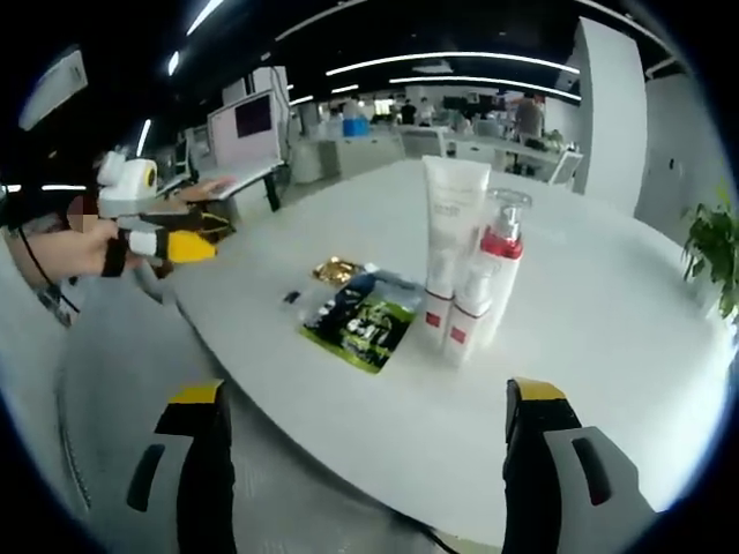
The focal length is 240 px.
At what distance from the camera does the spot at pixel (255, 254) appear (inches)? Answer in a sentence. The spot at pixel (255, 254) has a depth from the camera of 18.8 in.
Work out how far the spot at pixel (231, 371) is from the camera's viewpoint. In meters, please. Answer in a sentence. From the viewpoint of this photo, the spot at pixel (231, 371) is 0.248 m away.
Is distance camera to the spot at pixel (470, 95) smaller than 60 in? no
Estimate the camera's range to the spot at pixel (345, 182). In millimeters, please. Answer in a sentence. Seen from the camera, the spot at pixel (345, 182) lies at a depth of 857 mm.
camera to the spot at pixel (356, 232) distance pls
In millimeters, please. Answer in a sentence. The spot at pixel (356, 232) appears at a camera distance of 504 mm.
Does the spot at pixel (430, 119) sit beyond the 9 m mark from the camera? no
